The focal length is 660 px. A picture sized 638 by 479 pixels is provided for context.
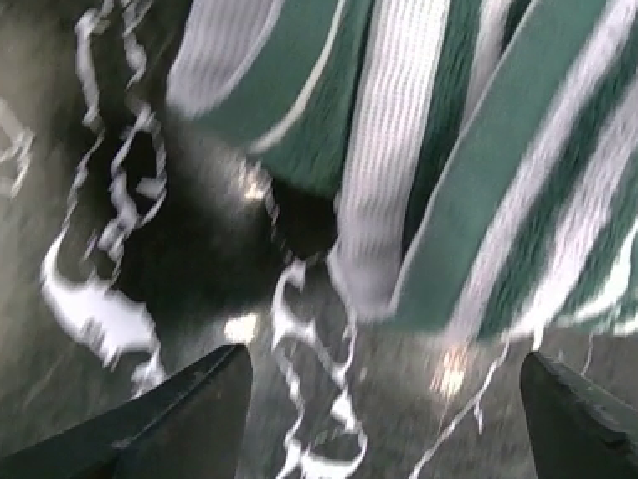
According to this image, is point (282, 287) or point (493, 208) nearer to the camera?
point (493, 208)

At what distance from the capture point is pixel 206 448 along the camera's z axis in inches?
4.56

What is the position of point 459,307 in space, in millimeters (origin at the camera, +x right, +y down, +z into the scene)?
(33, 16, 151)

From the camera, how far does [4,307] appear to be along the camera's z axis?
0.159 metres

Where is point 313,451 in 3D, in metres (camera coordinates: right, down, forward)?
(-0.001, 0.063, 0.192)

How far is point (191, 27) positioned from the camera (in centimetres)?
14.9

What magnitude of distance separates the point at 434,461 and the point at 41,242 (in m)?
0.132

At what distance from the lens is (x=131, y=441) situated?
0.299ft

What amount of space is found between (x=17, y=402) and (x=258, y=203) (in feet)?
0.251

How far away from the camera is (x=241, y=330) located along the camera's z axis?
176 mm

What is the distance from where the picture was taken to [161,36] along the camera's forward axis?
5.97 inches

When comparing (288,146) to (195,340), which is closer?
(288,146)

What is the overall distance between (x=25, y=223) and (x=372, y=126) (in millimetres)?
81

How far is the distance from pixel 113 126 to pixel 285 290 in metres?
0.058

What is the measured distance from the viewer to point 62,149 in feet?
0.502

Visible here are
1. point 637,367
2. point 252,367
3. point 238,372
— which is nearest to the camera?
point 238,372

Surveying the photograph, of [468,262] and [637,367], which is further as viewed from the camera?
[637,367]

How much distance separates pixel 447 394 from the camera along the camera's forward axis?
19.9cm

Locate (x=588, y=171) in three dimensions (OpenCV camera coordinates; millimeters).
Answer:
(62, -16, 146)

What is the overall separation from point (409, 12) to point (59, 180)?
8.5 centimetres

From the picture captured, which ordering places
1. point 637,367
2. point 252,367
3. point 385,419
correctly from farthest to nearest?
point 637,367, point 385,419, point 252,367

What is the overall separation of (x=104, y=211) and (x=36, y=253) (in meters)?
0.018

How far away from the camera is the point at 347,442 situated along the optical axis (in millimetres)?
194
